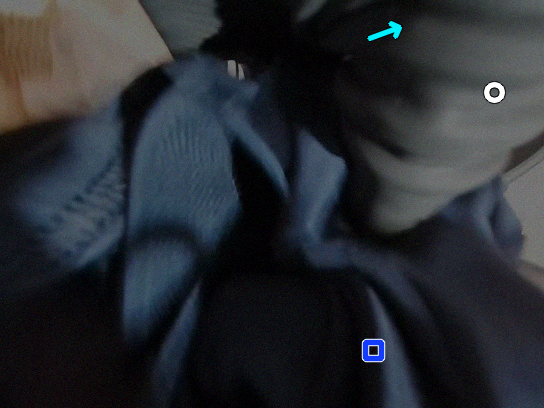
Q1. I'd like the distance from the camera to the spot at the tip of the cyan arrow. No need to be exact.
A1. 9 cm

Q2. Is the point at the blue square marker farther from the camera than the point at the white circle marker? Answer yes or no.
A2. no

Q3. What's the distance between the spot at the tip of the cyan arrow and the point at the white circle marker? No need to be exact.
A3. 4 cm

